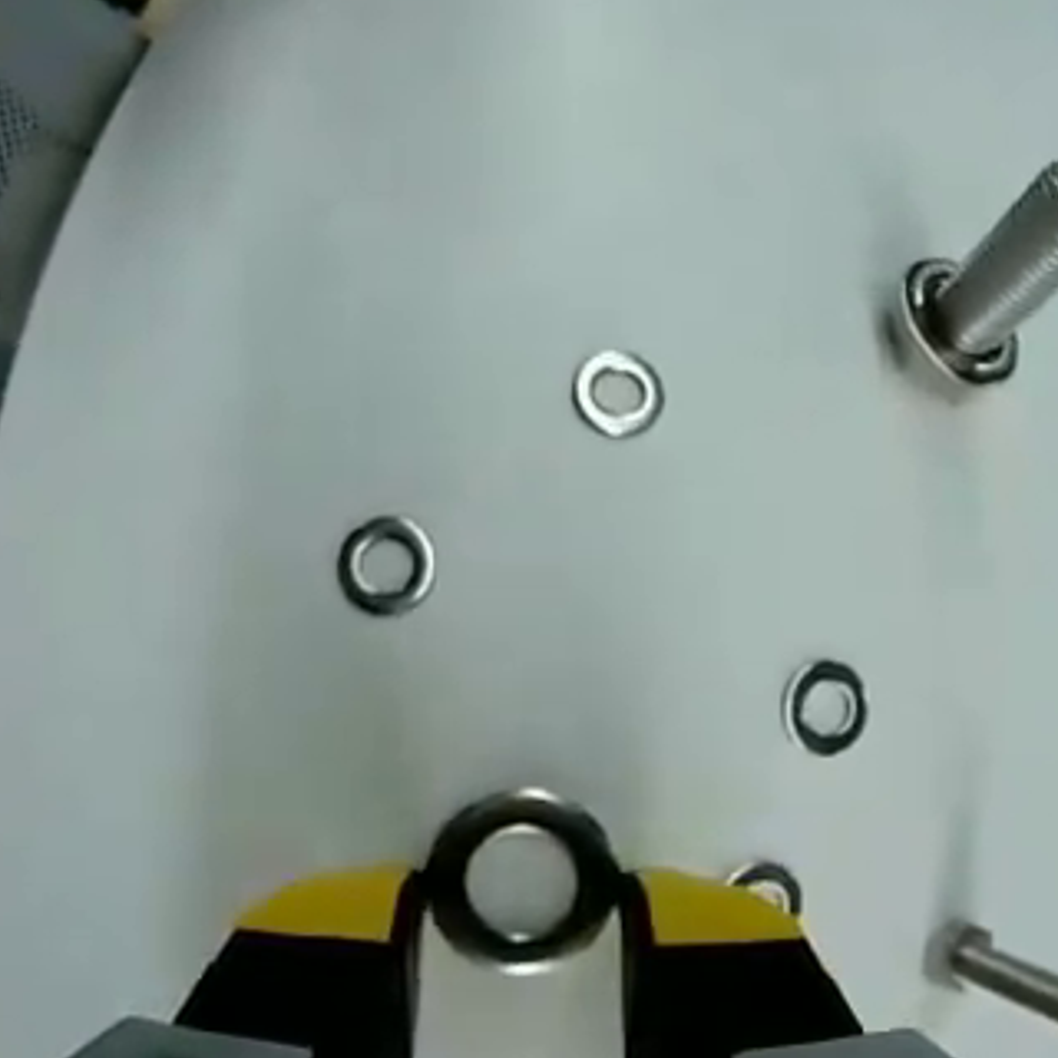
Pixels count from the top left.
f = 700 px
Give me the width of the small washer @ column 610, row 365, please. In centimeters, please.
Around 1.9 cm
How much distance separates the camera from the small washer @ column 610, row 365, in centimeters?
Around 14.4 cm
